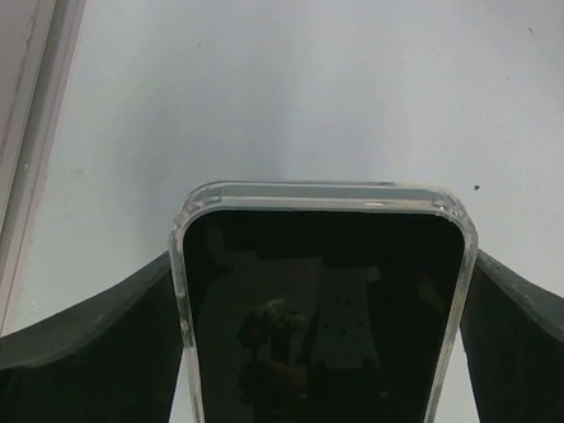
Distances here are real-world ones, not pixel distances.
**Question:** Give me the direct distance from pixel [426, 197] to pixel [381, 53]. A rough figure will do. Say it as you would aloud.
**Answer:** eighteen centimetres

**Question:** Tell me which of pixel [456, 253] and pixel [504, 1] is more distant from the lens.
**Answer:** pixel [504, 1]

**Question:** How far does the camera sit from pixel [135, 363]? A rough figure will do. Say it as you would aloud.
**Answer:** ten centimetres

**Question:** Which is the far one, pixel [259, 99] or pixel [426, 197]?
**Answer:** pixel [259, 99]

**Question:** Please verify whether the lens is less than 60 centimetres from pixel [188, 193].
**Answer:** yes

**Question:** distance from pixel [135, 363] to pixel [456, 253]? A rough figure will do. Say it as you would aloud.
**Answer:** eight centimetres

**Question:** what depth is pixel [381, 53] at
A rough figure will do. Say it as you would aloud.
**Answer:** twenty-eight centimetres

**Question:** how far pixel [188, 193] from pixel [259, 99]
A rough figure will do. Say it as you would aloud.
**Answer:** seven centimetres

